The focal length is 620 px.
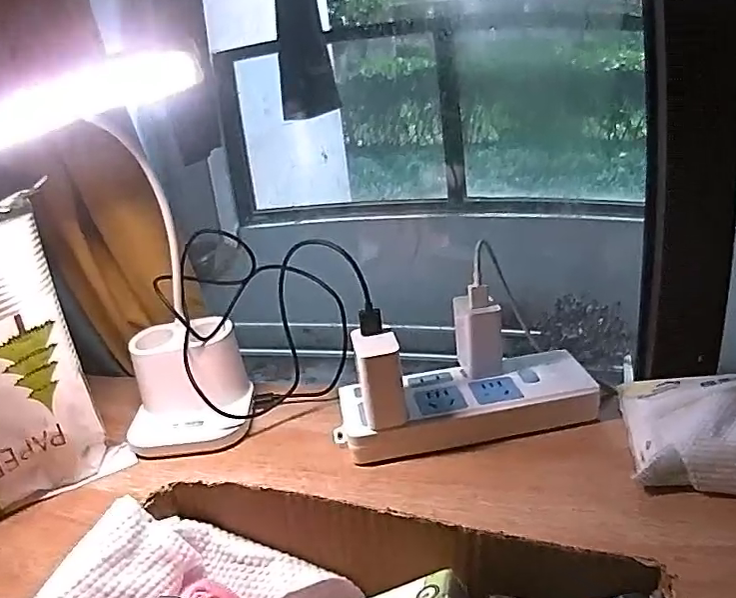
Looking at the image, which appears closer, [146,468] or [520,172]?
[146,468]

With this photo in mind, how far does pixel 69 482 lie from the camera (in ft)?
1.41

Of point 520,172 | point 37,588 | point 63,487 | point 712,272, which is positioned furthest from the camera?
point 520,172

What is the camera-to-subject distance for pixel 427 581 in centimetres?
24.7

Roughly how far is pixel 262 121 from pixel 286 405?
0.28 metres

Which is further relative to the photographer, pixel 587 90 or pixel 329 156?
pixel 329 156

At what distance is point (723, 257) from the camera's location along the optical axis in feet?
1.51

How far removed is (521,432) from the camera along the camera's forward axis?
42.6 cm

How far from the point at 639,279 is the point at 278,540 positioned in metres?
0.43

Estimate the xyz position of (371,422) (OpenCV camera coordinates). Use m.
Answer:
(0.003, 0.083, 0.410)

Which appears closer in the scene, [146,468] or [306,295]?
[146,468]

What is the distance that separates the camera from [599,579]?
22.5 centimetres

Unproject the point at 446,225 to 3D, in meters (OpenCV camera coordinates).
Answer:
(0.074, -0.071, 0.585)

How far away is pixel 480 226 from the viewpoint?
57.9 cm

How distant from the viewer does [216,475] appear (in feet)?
1.40

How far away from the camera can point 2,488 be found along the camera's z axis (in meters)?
0.39

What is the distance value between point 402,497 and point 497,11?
1.359 feet

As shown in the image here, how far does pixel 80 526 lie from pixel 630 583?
362mm

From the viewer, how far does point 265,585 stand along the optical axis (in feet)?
0.92

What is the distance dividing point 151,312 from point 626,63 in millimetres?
475

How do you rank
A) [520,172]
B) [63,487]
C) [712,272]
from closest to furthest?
[63,487] < [712,272] < [520,172]

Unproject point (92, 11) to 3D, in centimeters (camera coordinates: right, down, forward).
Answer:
(-22.7, -25.1, 43.9)

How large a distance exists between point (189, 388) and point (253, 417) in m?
0.06
